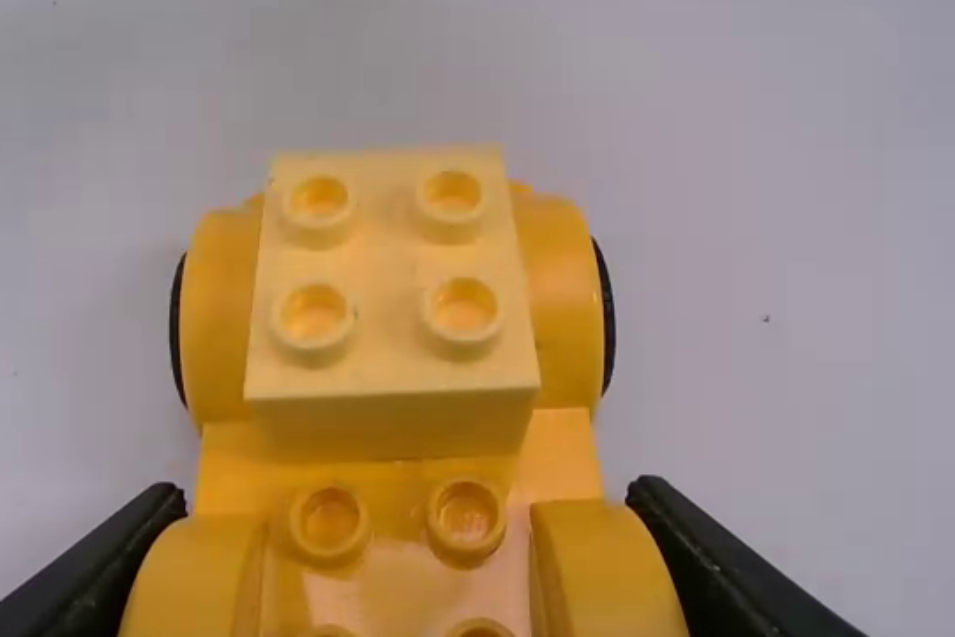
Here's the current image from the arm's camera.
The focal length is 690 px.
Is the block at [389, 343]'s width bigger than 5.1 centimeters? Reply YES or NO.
NO.
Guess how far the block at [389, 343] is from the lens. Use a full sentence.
The z-distance from the camera to the block at [389, 343] is 7.6 centimeters.
